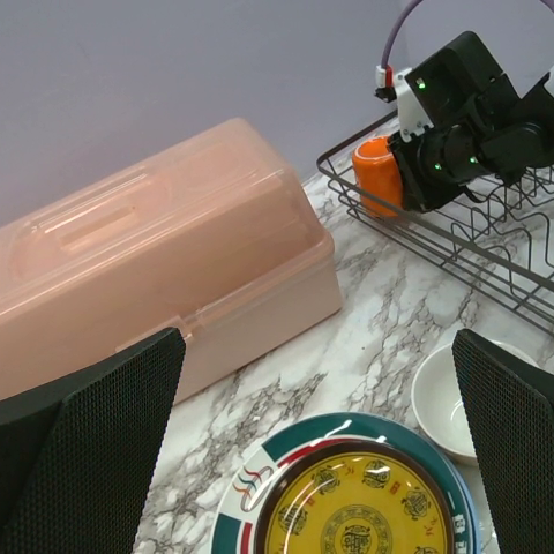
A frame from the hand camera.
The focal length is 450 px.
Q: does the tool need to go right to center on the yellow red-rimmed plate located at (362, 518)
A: yes
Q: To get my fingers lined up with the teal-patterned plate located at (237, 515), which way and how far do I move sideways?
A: 7.5 cm to the left, approximately.
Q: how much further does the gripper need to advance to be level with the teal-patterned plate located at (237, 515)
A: Approx. 0.8 cm.
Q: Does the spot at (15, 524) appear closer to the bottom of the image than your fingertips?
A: Yes.
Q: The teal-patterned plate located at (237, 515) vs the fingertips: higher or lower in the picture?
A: In the picture, the teal-patterned plate located at (237, 515) appears lower than the fingertips.
